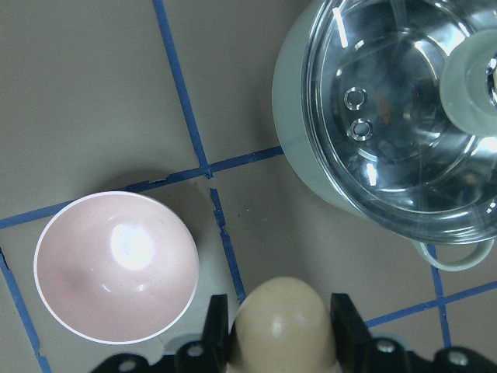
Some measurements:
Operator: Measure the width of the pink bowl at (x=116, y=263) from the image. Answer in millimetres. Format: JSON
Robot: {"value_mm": 148}
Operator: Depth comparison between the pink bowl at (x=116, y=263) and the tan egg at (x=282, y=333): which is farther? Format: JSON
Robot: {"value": "pink bowl"}
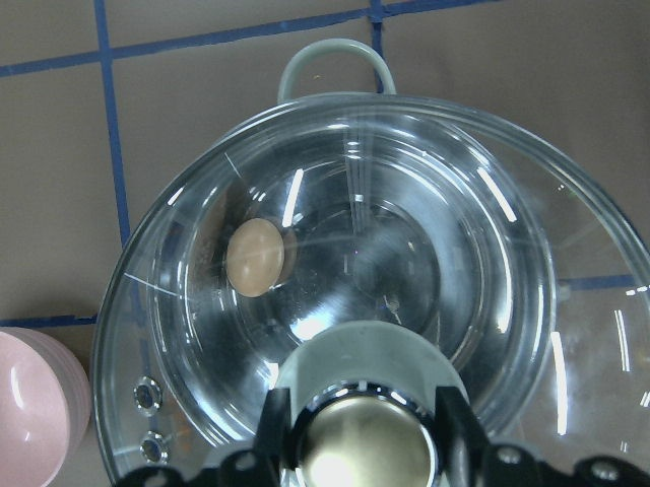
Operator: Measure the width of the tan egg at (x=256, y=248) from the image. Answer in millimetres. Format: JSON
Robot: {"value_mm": 34}
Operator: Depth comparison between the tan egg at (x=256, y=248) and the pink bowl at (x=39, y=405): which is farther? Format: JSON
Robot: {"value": "pink bowl"}
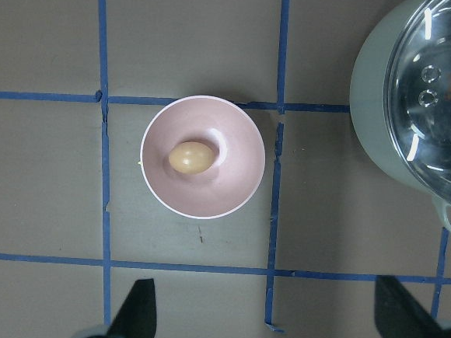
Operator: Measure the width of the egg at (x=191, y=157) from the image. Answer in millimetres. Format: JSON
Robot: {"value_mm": 41}
